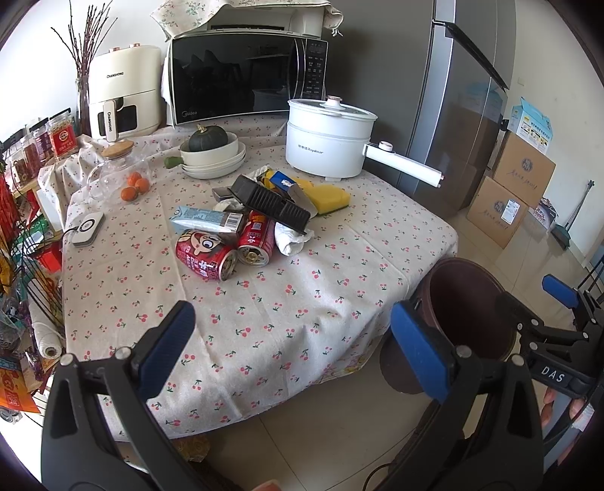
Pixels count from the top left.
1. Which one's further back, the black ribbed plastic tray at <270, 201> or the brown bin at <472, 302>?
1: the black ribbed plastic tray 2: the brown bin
2
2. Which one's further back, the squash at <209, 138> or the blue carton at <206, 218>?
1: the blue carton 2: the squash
2
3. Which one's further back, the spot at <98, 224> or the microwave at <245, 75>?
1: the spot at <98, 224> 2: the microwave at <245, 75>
2
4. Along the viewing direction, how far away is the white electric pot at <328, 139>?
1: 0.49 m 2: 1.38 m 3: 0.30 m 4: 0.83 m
1
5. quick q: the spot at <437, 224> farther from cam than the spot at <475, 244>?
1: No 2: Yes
1
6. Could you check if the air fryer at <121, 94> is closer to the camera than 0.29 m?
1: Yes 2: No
2
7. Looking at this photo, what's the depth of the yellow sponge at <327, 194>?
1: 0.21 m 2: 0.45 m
2
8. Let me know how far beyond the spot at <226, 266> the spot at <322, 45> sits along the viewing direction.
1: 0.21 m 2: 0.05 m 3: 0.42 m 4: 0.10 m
1
